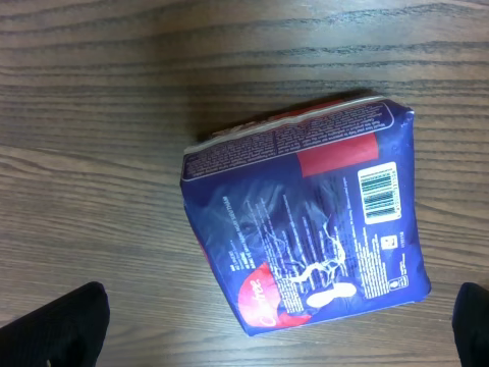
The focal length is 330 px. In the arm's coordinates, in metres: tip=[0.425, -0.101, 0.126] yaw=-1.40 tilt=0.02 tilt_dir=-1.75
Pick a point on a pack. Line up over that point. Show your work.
Pack: pixel (296, 181)
Spot straight below the gripper: (269, 185)
Offset right in the image ≈ 0.013 m
Offset up in the image ≈ 0.003 m
Image right, in the arm's axes = (cos(yaw), sin(yaw)) = (cos(-1.40), sin(-1.40)) = (0.170, -0.985)
Image up, in the arm's axes = (-sin(yaw), cos(yaw)) = (0.985, 0.170)
Move = offset right * image right + offset up * image up = 0.013 * (0.170, -0.985) + 0.003 * (0.985, 0.170) = (0.005, -0.012) m
New position = tip + move = (0.425, -0.101) + (0.005, -0.012) = (0.430, -0.113) m
Distance to move = sqrt(0.005^2 + (-0.012)^2) = 0.013 m
Already lined up (within 0.02 m)? 0.013 < 0.02, so yes
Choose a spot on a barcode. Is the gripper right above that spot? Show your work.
Barcode: pixel (378, 177)
Spot straight below the gripper: (269, 185)
Offset right in the image ≈ 0.053 m
Offset up in the image ≈ 0.005 m
Image right, in the arm's axes = (cos(yaw), sin(yaw)) = (cos(-1.40), sin(-1.40)) = (0.170, -0.985)
Image up, in the arm's axes = (-sin(yaw), cos(yaw)) = (0.985, 0.170)
Move = offset right * image right + offset up * image up = 0.053 * (0.170, -0.985) + 0.005 * (0.985, 0.170) = (0.014, -0.051) m
New position = tip + move = (0.425, -0.101) + (0.014, -0.051) = (0.439, -0.152) m
Distance to move = sqrt(0.014^2 + (-0.051)^2) = 0.053 m
Lined up (within 0.02 m)? 0.053 >= 0.02, so no
